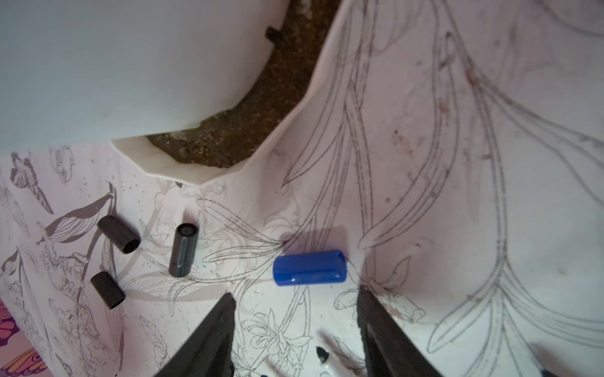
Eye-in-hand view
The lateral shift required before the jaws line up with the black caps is 5.4 inches to the left.
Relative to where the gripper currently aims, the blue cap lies 0.3 inches to the right and 0.3 inches up.
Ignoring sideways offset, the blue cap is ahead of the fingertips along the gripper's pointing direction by 0.5 inches.
